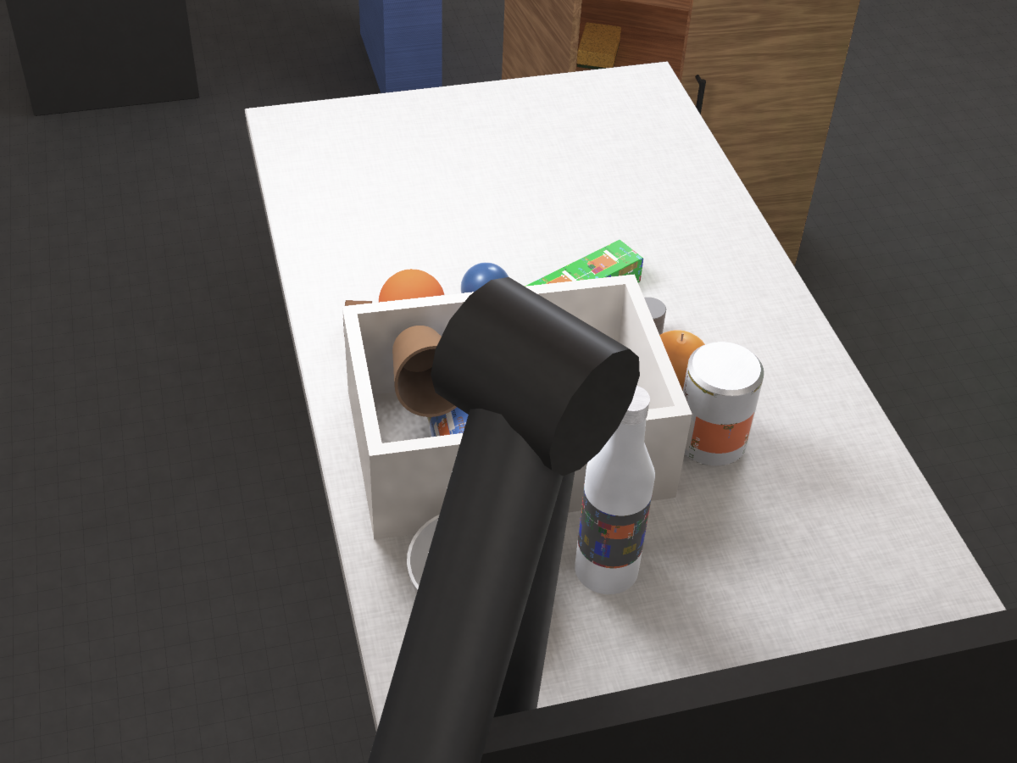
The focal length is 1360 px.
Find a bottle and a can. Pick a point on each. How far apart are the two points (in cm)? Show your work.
Bottle: pixel (616, 505), depth ~ 116.4 cm
Can: pixel (721, 402), depth ~ 130.1 cm
Gap in the image plane ~ 14.1 cm
Depth gap = 130.1 - 116.4 = 13.7 cm
Straight-line distance = sqrt(gap in the image plane**2 + depth gap**2) = sqrt(14.1**2 + 13.7**2) = 19.7 cm
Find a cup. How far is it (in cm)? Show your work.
Pixel: (418, 372)
Edge pixels: (410, 327), (429, 416)
Size in the image = sqrt((429 - 410)**2 + (416 - 327)**2) = 91 px
Actual size ~ 8.9 cm
Depth = focal length * actual size / size in the image = 1360 * 8.9 / 91 = 133.0 cm
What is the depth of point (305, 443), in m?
2.583
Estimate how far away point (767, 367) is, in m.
1.475
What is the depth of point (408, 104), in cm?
180.3
